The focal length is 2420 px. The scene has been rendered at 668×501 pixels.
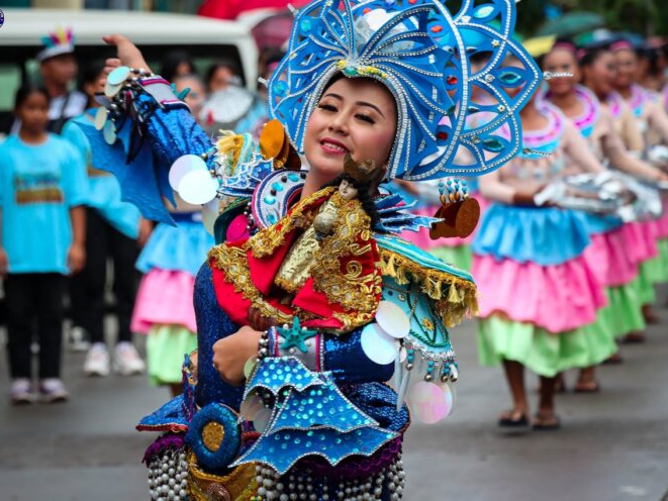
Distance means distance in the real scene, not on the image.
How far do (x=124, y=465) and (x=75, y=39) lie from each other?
361 inches

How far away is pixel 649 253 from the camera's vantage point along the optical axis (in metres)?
17.3

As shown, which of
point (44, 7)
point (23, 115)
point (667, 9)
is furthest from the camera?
point (667, 9)

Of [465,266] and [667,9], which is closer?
[465,266]

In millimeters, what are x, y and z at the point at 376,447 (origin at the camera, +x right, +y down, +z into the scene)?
(94, 437, 5366)

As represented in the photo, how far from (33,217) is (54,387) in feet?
3.41

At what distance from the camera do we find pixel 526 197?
1245 centimetres

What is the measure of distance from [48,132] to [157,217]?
28.6ft

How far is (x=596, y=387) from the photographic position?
48.2 feet

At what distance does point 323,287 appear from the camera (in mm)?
5313

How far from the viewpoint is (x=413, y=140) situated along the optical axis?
18.7 ft

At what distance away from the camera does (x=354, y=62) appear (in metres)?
5.63

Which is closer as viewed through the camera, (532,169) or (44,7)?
(532,169)

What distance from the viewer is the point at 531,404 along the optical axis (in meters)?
13.9

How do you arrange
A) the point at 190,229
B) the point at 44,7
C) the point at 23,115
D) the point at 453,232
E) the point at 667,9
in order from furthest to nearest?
1. the point at 667,9
2. the point at 44,7
3. the point at 23,115
4. the point at 190,229
5. the point at 453,232

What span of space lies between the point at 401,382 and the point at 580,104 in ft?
28.6

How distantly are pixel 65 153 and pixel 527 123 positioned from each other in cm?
339

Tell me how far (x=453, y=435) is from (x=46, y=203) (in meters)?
3.51

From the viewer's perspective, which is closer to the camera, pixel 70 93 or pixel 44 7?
pixel 70 93

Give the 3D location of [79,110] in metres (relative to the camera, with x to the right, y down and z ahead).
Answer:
(-1.82, -1.00, 17.30)

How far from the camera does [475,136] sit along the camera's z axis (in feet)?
19.2

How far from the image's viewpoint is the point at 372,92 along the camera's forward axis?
220 inches

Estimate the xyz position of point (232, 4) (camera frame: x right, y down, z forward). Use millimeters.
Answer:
(-1196, -2911, 28676)
